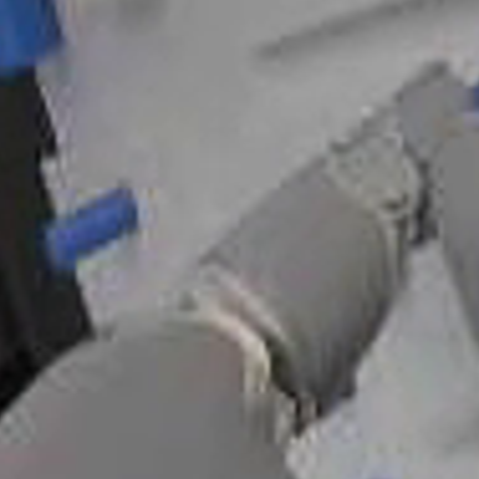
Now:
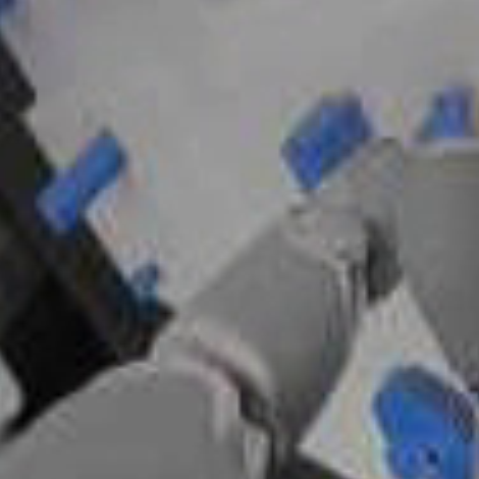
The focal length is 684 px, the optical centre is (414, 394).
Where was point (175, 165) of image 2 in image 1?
[187, 231]
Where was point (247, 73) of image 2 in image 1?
[280, 147]
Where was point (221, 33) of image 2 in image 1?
[263, 103]
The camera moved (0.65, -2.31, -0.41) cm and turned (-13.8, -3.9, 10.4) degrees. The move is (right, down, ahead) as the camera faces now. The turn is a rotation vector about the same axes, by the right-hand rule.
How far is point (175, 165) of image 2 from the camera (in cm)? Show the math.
Match in image 1: (187, 231)
Lens distortion: too large to triangulate
Depth ≈ 24.3 cm
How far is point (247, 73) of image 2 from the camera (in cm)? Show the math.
Match in image 1: (280, 147)
Lens distortion: too large to triangulate
Depth ≈ 17.9 cm
